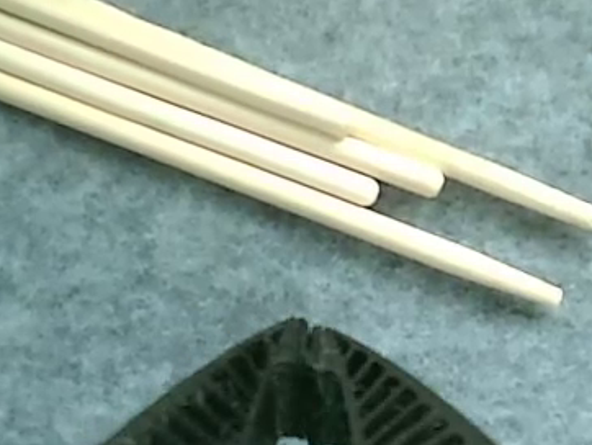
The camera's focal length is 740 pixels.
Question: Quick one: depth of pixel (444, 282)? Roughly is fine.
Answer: 14 cm

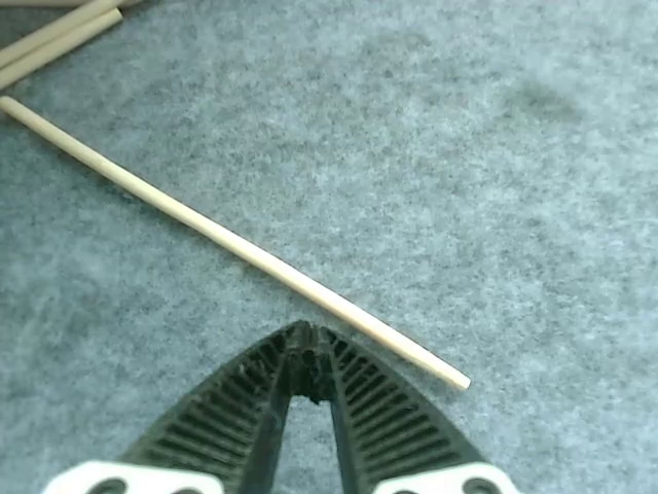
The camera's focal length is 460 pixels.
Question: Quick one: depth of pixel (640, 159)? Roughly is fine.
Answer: 16 cm

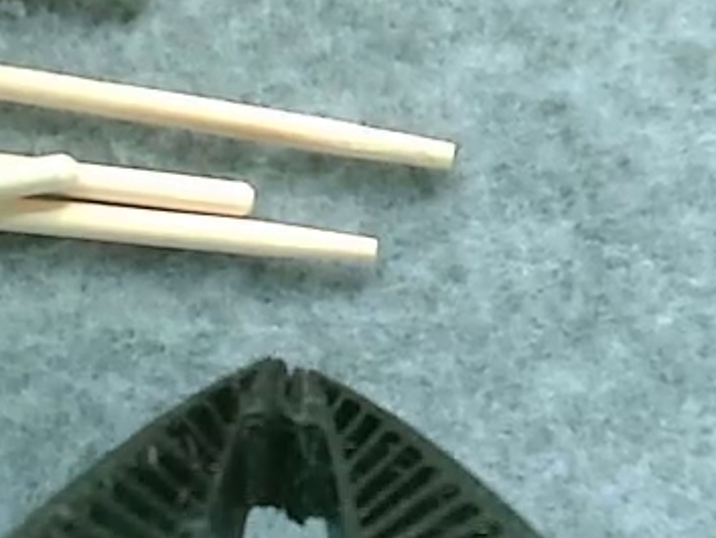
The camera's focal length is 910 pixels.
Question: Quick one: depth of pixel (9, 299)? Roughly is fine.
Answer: 15 cm

